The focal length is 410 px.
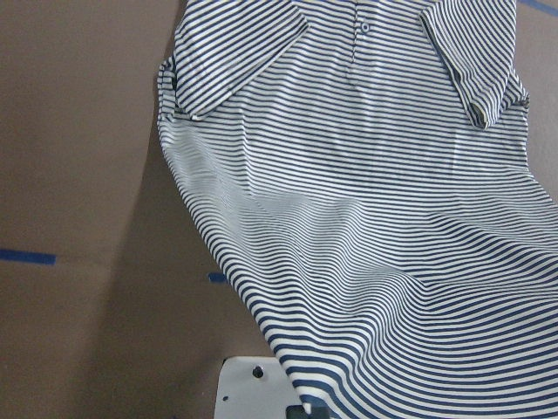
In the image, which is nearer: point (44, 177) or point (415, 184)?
point (44, 177)

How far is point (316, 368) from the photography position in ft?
0.66

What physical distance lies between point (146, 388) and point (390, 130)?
38.5cm

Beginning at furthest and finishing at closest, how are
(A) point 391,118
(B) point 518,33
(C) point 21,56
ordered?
(B) point 518,33
(A) point 391,118
(C) point 21,56

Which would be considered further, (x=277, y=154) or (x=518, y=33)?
(x=518, y=33)

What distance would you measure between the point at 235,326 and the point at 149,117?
0.771ft

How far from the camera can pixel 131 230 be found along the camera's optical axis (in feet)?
1.33

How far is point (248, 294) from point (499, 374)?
177mm

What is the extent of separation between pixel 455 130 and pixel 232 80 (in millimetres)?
277

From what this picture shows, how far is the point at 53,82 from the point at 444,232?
42.1 cm

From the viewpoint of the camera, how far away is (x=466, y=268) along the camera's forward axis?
15.26 inches

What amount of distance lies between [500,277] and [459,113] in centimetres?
22.2

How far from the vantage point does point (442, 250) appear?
41.4cm

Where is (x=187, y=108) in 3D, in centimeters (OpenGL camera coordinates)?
(-9.2, 10.4, -40.9)

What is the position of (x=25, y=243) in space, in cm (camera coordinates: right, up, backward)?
(-23.8, -3.0, -38.0)

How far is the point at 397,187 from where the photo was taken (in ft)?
1.55

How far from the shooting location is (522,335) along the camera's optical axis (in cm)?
29.5

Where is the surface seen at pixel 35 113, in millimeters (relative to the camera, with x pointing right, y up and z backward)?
(-229, 93, -379)

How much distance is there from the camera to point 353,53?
1.493ft

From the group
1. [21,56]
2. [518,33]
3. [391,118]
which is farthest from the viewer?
[518,33]

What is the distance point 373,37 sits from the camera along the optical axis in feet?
1.51

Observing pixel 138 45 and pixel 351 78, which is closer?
pixel 138 45

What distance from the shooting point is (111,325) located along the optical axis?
0.40 metres
